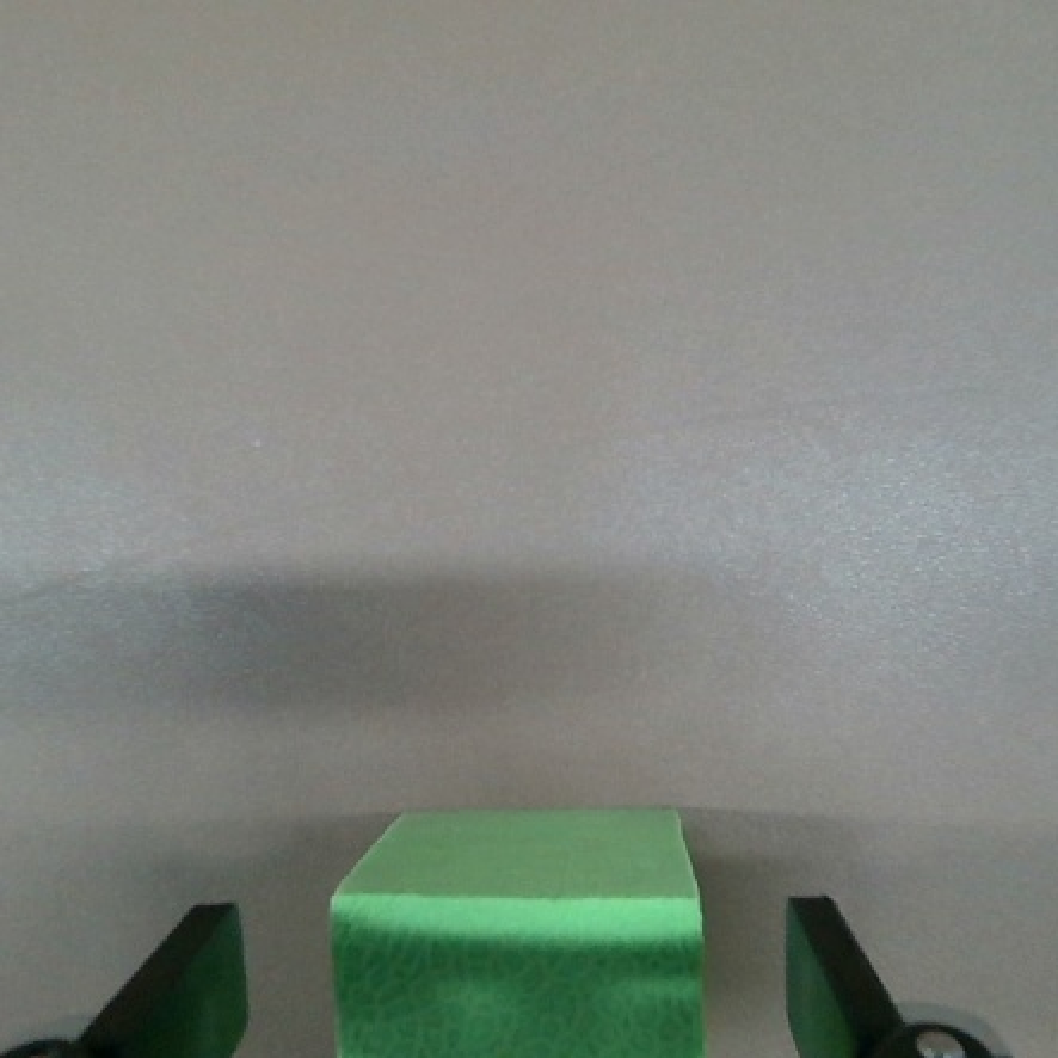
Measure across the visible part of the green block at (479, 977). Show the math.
Actual span: about 5.7 cm
Endpoints: (335, 977), (700, 977)
Span in pixels = 700 - 335 = 365 px
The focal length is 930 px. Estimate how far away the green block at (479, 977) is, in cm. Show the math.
Distance from the camera = focal length * actual span / span in pixels = 930 * 5.7 / 365 = 14.5 cm
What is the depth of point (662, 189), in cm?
20.0
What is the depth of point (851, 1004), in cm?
11.6
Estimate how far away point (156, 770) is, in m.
0.207
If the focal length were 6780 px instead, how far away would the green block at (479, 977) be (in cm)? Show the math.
Distance from the camera = focal length * actual span / span in pixels = 6780 * 5.7 / 365 = 105.9 cm
